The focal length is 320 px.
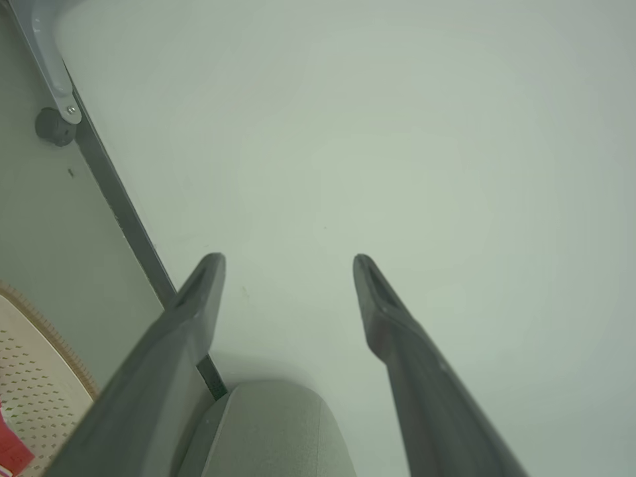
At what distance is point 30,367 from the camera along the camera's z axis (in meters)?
0.335

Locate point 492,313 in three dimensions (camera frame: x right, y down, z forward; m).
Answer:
(0.353, 0.153, 0.675)

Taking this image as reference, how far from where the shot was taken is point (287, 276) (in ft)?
2.187

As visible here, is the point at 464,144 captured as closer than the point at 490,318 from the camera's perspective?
Yes

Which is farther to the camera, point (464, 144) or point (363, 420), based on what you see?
point (363, 420)

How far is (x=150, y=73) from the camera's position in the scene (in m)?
0.520

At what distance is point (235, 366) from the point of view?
77.1 centimetres

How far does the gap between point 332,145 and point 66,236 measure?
0.487 meters

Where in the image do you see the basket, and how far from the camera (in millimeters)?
(34,371), 338 millimeters

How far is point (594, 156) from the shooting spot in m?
0.549

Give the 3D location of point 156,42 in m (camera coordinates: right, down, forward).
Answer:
(-0.262, -0.321, 0.502)

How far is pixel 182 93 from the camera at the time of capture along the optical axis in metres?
0.533

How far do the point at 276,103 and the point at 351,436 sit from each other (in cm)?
83.3

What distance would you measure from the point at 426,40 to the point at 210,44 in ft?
1.089

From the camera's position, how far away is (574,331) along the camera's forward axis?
0.679m

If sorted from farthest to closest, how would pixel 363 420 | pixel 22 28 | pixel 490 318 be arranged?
1. pixel 363 420
2. pixel 490 318
3. pixel 22 28

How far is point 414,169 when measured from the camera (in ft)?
1.878

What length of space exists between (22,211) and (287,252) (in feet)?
1.473
